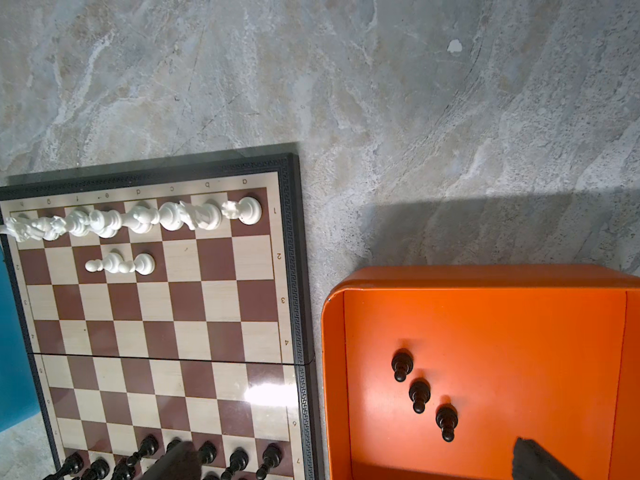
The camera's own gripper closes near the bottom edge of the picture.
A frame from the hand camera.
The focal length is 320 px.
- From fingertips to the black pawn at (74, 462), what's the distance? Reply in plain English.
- Measured at the fingertips, my distance to the black pawn at (74, 462) is 36.9 centimeters.
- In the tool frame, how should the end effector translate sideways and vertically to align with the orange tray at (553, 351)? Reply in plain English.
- The sideways and vertical offset from the gripper's axis to the orange tray at (553, 351) is 13.5 centimeters to the right and 4.9 centimeters down.
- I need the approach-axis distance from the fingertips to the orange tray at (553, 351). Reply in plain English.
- The along-axis distance from the fingertips to the orange tray works out to 10.6 centimeters.
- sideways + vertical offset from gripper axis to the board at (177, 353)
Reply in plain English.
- To line the gripper up with the board at (177, 353) in its own frame, it should move 14.6 centimeters to the left and 8.6 centimeters down.
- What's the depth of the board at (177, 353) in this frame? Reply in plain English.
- The board has a depth from the camera of 26.7 centimeters.
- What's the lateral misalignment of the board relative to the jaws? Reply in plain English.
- The off-center distance of the board from the gripper centerline is 14.6 centimeters to the left.
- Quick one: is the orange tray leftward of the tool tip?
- Nope.
